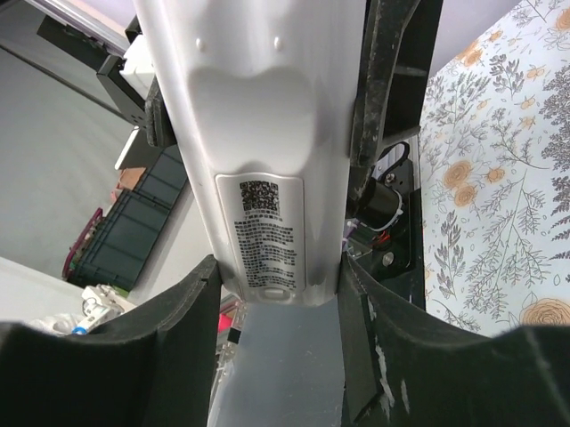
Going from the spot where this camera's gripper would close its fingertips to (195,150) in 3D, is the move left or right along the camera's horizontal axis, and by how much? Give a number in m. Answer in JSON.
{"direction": "left", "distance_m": 0.023}

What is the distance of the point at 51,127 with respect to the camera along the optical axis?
2.238 m

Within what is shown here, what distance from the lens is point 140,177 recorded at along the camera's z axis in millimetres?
2193

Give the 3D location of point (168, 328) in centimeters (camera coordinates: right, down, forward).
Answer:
(-2.4, 2.3, 7.2)

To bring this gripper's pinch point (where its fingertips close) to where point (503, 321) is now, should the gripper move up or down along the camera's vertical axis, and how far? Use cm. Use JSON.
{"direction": "down", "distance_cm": 7.1}

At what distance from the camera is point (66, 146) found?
2.245 metres

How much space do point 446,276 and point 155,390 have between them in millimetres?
370

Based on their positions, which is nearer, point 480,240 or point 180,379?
point 180,379

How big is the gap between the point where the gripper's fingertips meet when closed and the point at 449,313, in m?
0.271

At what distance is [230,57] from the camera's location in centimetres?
7.7

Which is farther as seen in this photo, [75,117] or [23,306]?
[75,117]

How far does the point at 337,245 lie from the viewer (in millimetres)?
126

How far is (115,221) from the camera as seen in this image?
2.116m

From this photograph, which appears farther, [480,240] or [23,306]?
[23,306]

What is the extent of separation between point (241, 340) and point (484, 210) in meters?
0.574

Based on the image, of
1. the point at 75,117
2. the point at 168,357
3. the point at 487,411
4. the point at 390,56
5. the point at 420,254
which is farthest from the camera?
the point at 75,117

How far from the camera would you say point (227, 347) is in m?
0.797

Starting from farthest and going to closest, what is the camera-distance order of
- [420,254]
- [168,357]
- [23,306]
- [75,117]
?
1. [75,117]
2. [23,306]
3. [420,254]
4. [168,357]

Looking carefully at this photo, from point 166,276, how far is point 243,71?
226.8 centimetres

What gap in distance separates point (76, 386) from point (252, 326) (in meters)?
0.737

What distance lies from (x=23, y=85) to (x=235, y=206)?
2.832 metres

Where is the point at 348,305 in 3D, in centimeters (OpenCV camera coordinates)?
(2.0, 2.8, 11.2)

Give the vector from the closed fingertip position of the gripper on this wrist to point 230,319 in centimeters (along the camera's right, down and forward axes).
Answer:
(-13.7, 23.7, 72.6)

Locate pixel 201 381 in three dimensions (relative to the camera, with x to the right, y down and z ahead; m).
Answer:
(-0.023, 0.046, 0.097)

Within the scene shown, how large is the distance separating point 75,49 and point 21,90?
1977mm

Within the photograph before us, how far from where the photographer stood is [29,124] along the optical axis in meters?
2.198

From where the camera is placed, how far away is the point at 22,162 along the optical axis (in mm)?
2142
